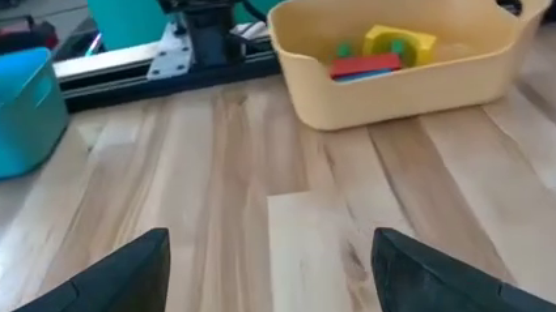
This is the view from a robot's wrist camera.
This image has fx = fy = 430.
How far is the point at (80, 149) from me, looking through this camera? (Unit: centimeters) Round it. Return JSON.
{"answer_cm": 42}
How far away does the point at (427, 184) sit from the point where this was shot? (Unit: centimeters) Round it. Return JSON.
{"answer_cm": 31}
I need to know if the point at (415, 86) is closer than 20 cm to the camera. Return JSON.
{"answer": false}
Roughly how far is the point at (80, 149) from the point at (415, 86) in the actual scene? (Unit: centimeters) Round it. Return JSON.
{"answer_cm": 33}
